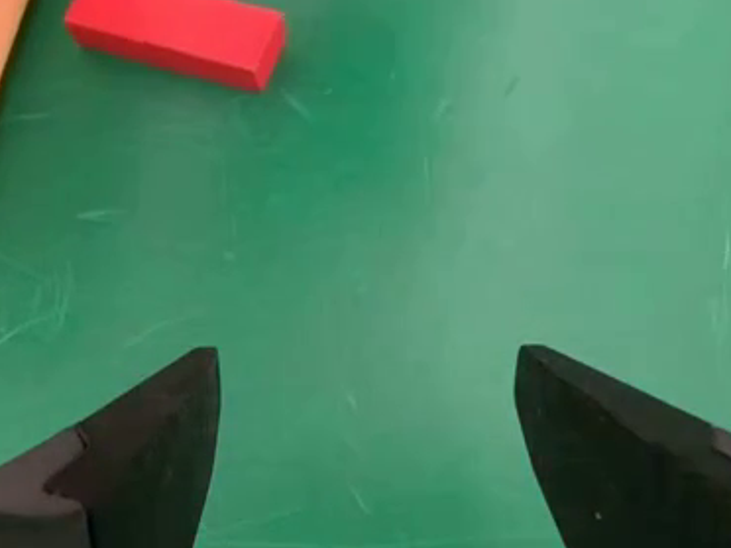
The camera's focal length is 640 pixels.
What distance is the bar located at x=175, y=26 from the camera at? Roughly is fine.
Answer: About 21 cm
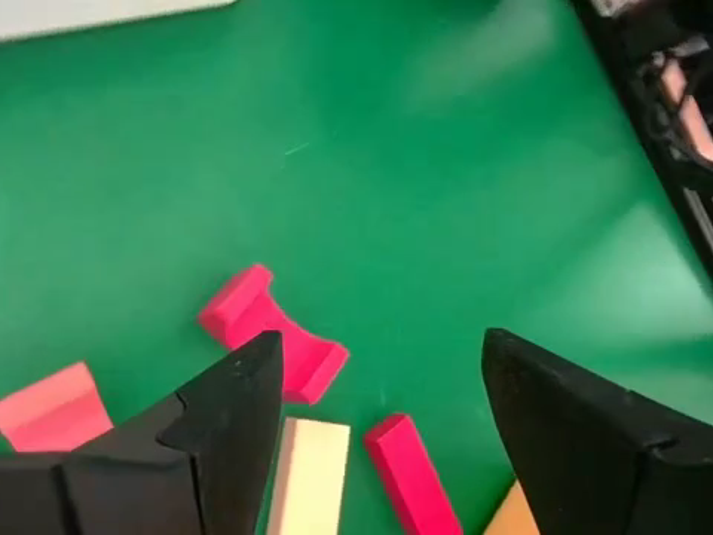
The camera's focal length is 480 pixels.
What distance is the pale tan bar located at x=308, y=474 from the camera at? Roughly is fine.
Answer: About 22 cm
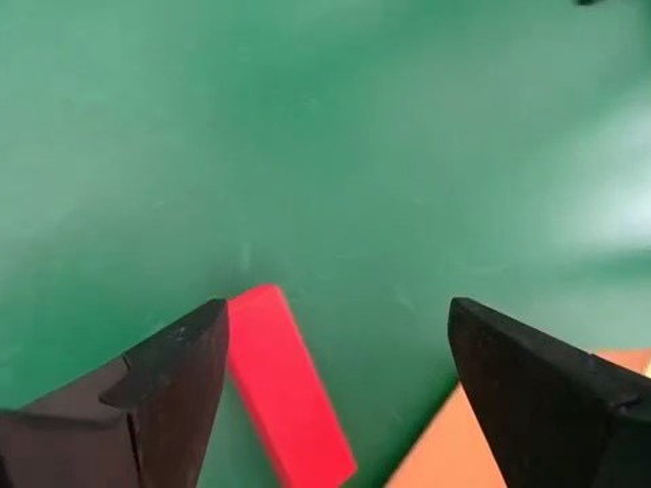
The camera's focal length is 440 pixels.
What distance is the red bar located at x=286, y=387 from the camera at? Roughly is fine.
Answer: About 15 cm
